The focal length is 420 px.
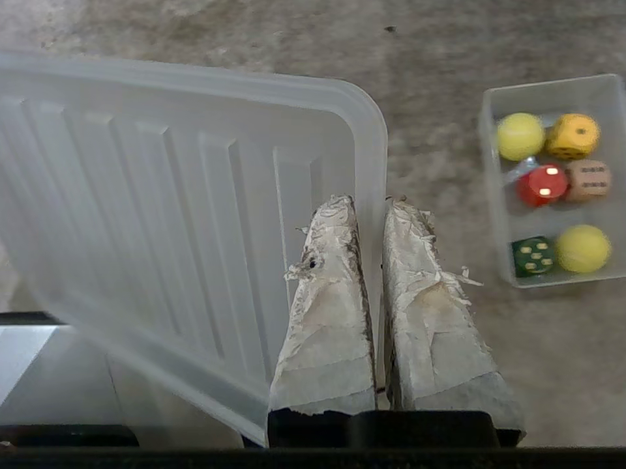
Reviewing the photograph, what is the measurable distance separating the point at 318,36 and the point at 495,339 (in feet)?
1.765

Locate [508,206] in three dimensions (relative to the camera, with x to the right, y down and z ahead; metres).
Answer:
(0.287, -0.040, 0.606)

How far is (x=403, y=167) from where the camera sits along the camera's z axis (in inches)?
25.11

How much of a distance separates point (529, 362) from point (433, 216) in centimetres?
25.1

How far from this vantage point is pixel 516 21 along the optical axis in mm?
640

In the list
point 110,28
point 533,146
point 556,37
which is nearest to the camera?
point 533,146

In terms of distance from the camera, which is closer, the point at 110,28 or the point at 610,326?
the point at 610,326

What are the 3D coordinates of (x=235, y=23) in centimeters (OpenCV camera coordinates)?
(-12.5, -34.2, 69.2)

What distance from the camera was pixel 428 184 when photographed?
0.630 m

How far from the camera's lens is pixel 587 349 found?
0.584 meters

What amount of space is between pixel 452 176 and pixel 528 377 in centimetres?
31.3

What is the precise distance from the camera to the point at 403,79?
2.135ft

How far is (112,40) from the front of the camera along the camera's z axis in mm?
715

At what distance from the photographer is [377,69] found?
0.657 m

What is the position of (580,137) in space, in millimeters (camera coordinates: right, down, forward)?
(363, -132, 555)

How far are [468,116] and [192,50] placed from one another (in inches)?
17.82

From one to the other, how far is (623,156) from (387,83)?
1.124ft

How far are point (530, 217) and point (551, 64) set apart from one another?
241 millimetres

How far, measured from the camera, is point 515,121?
0.561 meters

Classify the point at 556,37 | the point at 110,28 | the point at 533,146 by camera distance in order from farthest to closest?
the point at 110,28 → the point at 556,37 → the point at 533,146

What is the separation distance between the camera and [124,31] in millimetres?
714

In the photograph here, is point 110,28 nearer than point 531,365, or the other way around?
point 531,365
